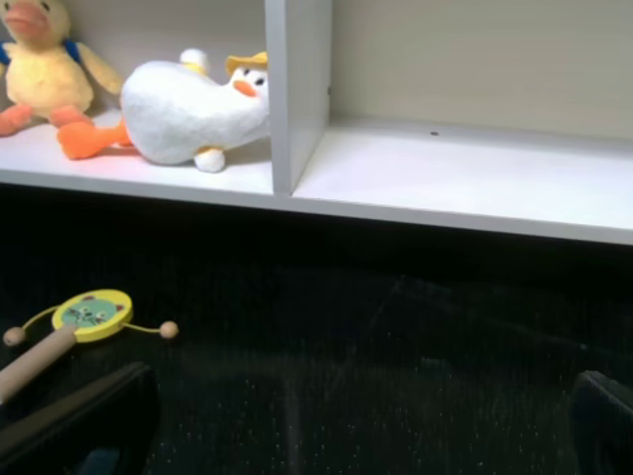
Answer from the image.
Compute the distance along the gripper's forward axis from the finger tips to the white goose plush at <191, 118>. No need to be exact. Tell me briefly.
=> 25 cm ahead.
how should u move the fingers to reach the yellow duck plush at <48, 87> (side, height, depth)
No need to be exact. Reply in plain English.
=> 29 cm to the left, 1 cm up and 32 cm forward in the hand's frame.
Which way to the white goose plush at <191, 118> from the tool tip, left or right? Tell me briefly.
=> Left.
